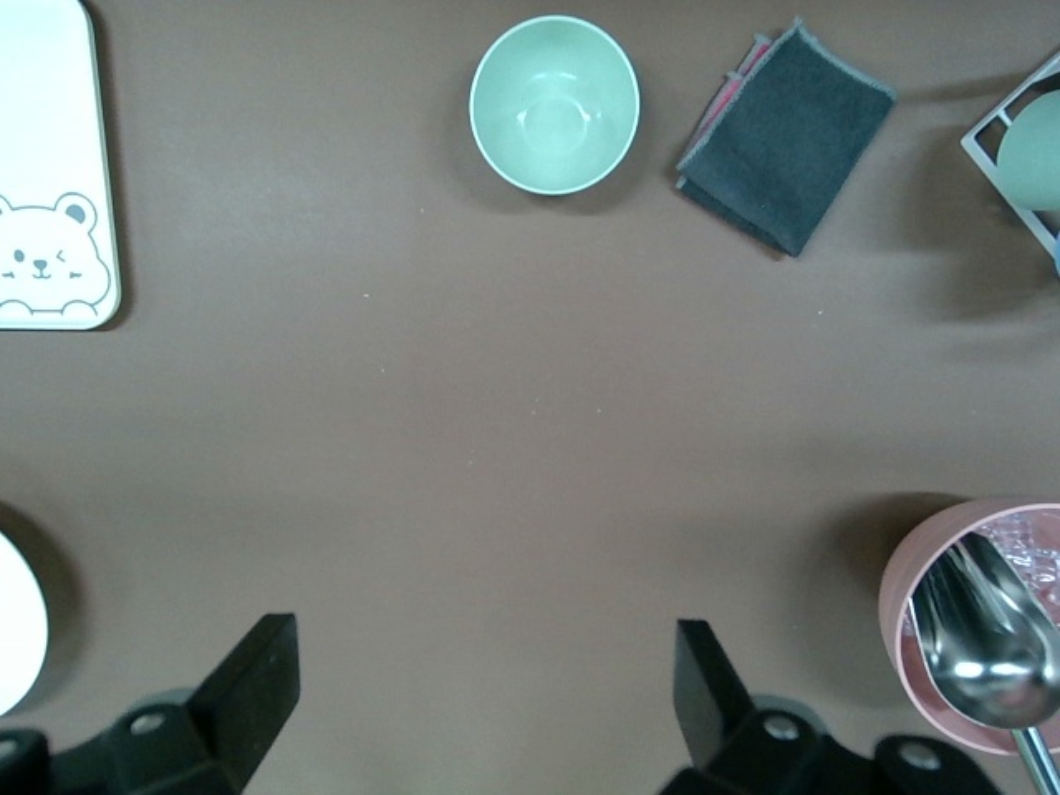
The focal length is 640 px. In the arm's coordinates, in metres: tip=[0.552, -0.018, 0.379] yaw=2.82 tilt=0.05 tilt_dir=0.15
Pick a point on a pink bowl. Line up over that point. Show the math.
Pink bowl: at (929, 539)
Where the gripper would land: (538, 407)
Gap right in the picture ≈ 0.294 m
Gap up in the picture ≈ -0.091 m
Picture right, in the arm's axes = (cos(yaw), sin(yaw)) = (cos(2.82), sin(2.82)) = (-0.949, 0.316)
Picture up, in the arm's axes = (-sin(yaw), cos(yaw)) = (-0.316, -0.949)
Move = gap right · picture right + gap up · picture up = 0.294 · (-0.949, 0.316) + (-0.091) · (-0.316, -0.949) = (-0.250, 0.179) m
New position = tip + move = (0.552, -0.018) + (-0.250, 0.179) = (0.302, 0.161) m
Length of the move = √((-0.250)² + 0.179²) = 0.307 m
Already lined up (within 0.02 m)? 0.307 ≥ 0.02, so no
